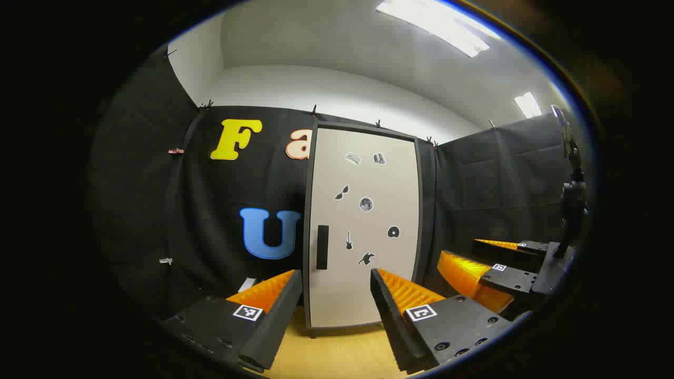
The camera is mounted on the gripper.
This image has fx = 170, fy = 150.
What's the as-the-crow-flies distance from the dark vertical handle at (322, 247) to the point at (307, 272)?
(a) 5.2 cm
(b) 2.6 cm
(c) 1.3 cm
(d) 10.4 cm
(d) 10.4 cm
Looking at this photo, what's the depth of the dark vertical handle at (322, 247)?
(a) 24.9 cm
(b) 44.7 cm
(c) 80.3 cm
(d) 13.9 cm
(b) 44.7 cm
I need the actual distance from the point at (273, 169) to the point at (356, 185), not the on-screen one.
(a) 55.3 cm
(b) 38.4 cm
(a) 55.3 cm
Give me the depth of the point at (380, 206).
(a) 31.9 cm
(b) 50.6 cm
(b) 50.6 cm
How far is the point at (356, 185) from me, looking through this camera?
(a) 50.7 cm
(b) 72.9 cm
(a) 50.7 cm
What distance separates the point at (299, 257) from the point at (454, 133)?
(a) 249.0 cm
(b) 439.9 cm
(a) 249.0 cm
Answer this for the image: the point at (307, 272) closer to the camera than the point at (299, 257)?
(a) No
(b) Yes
(b) Yes
